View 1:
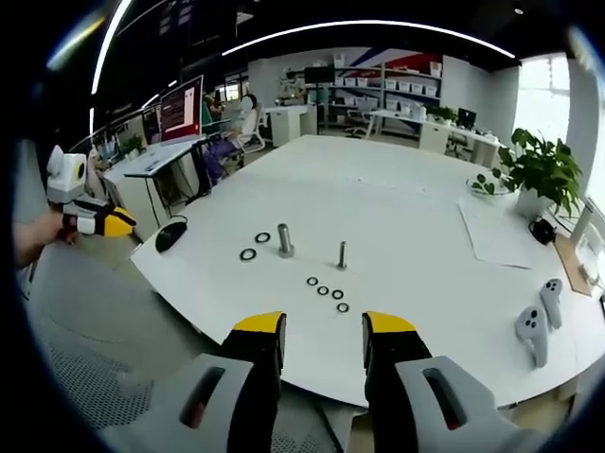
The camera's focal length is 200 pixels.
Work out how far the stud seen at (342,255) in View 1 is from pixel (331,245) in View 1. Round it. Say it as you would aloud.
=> seven centimetres
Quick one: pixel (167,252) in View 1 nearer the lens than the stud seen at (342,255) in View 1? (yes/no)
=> no
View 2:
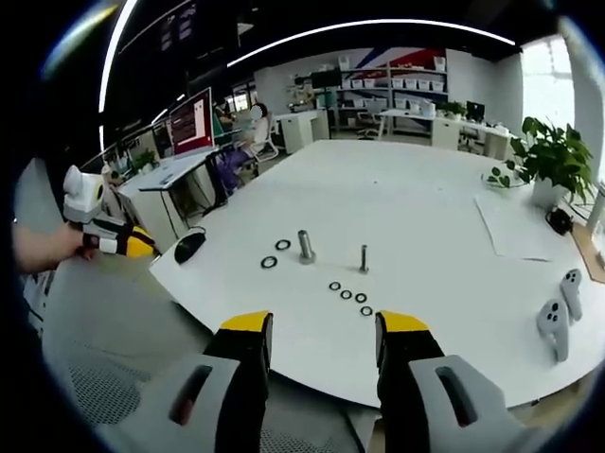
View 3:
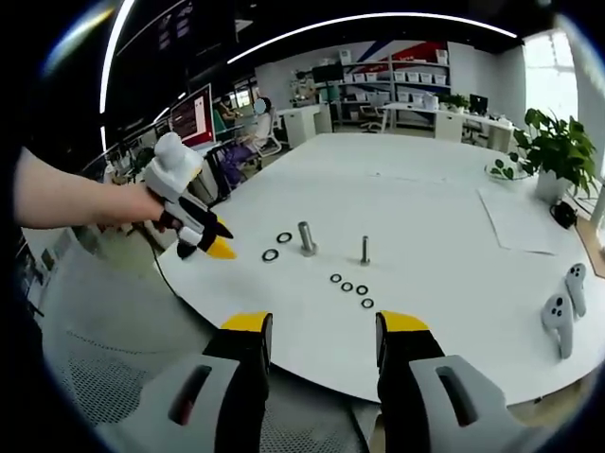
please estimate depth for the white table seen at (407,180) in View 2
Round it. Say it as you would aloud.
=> fifty-nine centimetres
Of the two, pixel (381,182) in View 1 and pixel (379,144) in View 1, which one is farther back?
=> pixel (379,144) in View 1
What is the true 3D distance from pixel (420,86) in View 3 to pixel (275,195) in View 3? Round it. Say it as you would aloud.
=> five hundred eight centimetres
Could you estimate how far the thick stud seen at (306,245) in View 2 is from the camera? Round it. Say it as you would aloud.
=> thirty-six centimetres
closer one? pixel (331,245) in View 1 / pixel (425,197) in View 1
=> pixel (331,245) in View 1
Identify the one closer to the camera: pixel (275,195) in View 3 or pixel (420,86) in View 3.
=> pixel (275,195) in View 3
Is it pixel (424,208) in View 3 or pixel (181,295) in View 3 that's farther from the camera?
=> pixel (424,208) in View 3
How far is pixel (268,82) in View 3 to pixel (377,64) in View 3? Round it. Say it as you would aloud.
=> three hundred sixteen centimetres
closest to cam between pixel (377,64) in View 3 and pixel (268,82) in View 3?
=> pixel (377,64) in View 3
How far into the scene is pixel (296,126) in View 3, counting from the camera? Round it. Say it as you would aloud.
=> three hundred twenty-nine centimetres
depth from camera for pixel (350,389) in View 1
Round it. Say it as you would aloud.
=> eighteen centimetres
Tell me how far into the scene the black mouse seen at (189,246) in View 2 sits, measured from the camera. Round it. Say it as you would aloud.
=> forty-seven centimetres
